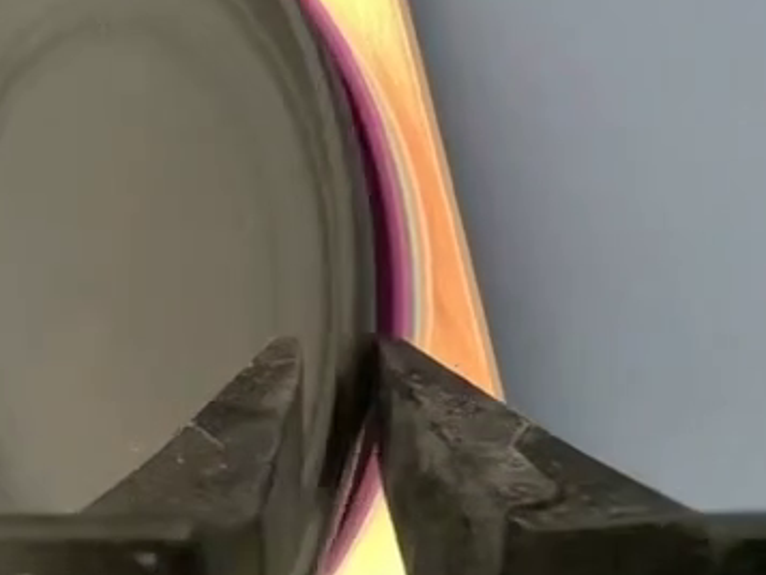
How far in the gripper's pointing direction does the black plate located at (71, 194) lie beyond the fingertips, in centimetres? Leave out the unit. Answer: 7.9
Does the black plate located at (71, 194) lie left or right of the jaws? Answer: left
